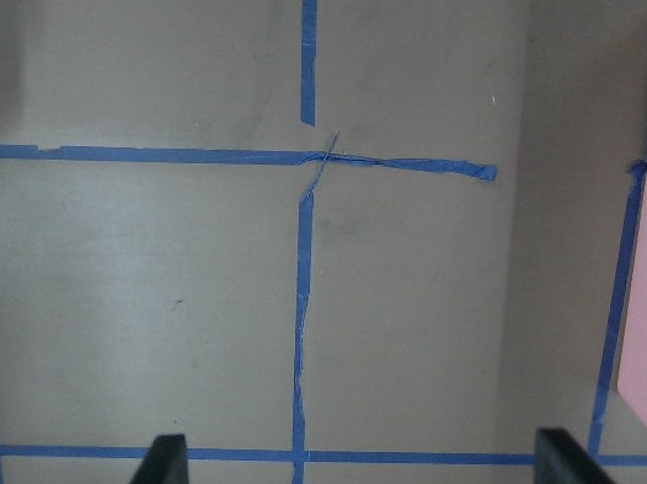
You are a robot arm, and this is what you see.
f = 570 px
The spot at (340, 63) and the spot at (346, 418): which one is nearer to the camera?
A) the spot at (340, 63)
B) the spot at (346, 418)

A

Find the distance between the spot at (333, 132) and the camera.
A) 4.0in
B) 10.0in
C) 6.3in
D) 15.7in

D

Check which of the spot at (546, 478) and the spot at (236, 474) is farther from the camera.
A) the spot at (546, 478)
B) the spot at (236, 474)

B

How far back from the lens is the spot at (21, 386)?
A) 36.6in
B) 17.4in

B

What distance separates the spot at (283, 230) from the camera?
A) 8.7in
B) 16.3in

B

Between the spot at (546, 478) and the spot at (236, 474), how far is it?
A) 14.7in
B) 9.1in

A

